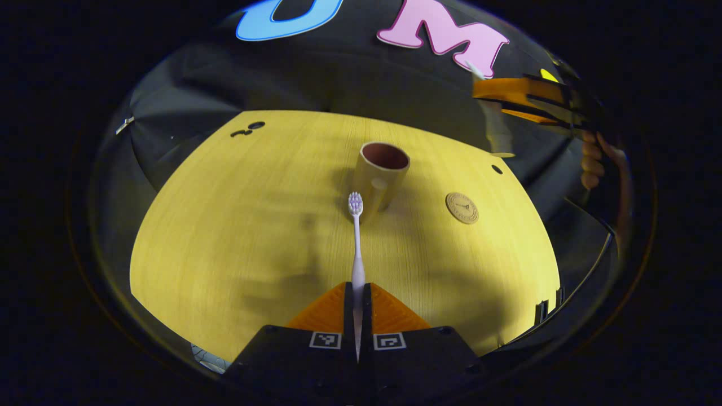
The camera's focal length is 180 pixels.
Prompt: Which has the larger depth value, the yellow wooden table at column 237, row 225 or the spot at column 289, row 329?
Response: That would be the yellow wooden table at column 237, row 225.

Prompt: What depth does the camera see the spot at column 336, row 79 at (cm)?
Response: It's 37.5 cm away.

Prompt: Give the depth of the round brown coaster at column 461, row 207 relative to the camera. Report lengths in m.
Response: About 0.361 m.

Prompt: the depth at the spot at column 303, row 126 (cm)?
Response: Estimated at 44.5 cm.

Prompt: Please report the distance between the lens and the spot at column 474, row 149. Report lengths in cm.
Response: Depth: 60.9 cm.

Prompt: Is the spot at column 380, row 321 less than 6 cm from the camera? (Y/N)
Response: N.

